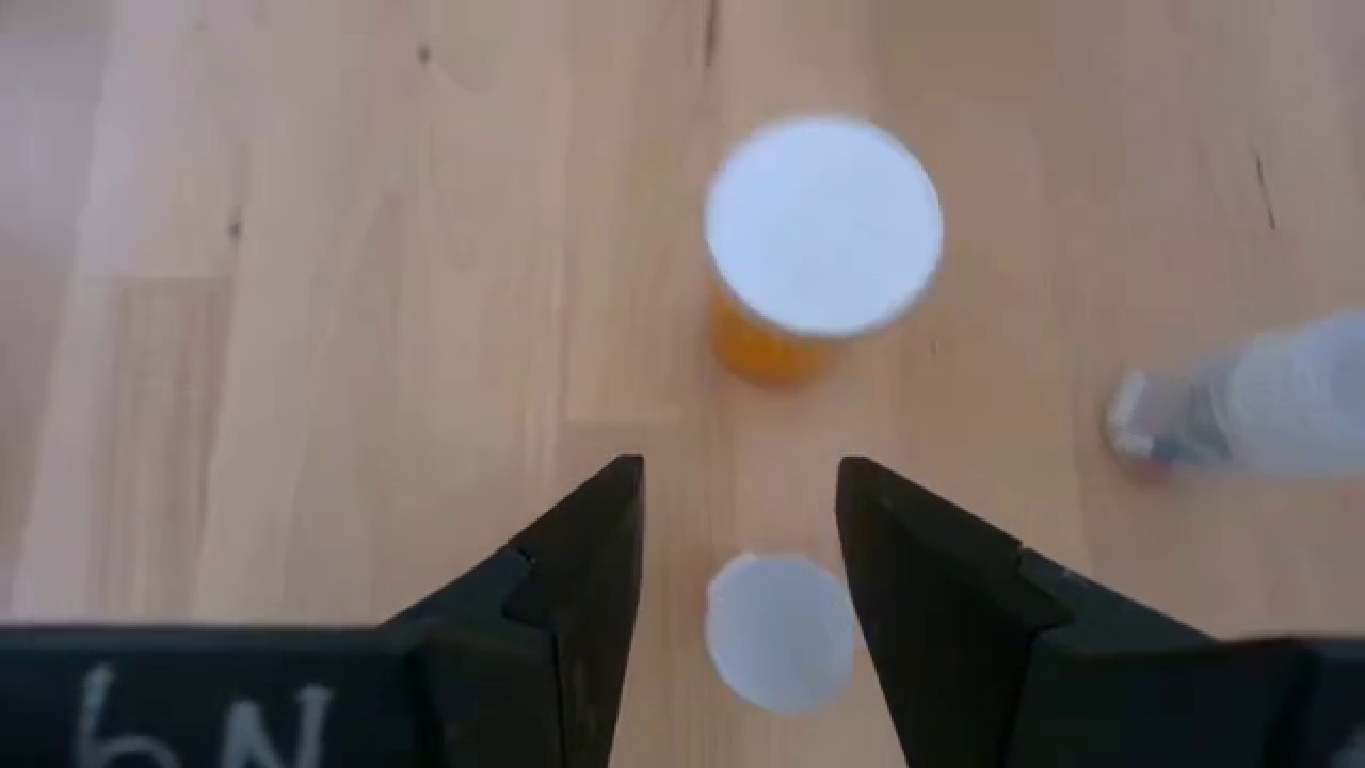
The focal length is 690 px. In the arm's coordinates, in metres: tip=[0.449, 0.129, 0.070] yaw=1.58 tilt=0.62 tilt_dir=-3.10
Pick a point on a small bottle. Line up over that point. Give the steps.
Small bottle: at (1253, 414)
Where the gripper would land: (726, 529)
Offset right in the picture ≈ 0.107 m
Offset up in the picture ≈ 0.021 m
Picture right, in the arm's axes = (cos(yaw), sin(yaw)) = (cos(1.58), sin(1.58)) = (-0.009, 1.000)
Picture up, in the arm's axes = (-sin(yaw), cos(yaw)) = (-1.000, -0.009)
Move = offset right × picture right + offset up × picture up = 0.107 × (-0.009, 1.000) + 0.021 × (-1.000, -0.009) = (-0.022, 0.107) m
Goal = tip + move = (0.449, 0.129) + (-0.022, 0.107) = (0.427, 0.236) m
Distance to move = √((-0.022)² + 0.107²) = 0.109 m
Lined up before moving (within 0.02 m)? 0.109 ≥ 0.02, so no
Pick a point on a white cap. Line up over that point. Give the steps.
White cap: at (822, 201)
Where the gripper would land: (726, 529)
Offset right in the picture ≈ 0.016 m
Offset up in the picture ≈ 0.057 m
Picture right, in the arm's axes = (cos(yaw), sin(yaw)) = (cos(1.58), sin(1.58)) = (-0.009, 1.000)
Picture up, in the arm's axes = (-sin(yaw), cos(yaw)) = (-1.000, -0.009)
Move = offset right × picture right + offset up × picture up = 0.016 × (-0.009, 1.000) + 0.057 × (-1.000, -0.009) = (-0.057, 0.015) m
Goal = tip + move = (0.449, 0.129) + (-0.057, 0.015) = (0.392, 0.144) m
Distance to move = √((-0.057)² + 0.015²) = 0.059 m
Lined up before moving (within 0.02 m)? 0.059 ≥ 0.02, so no
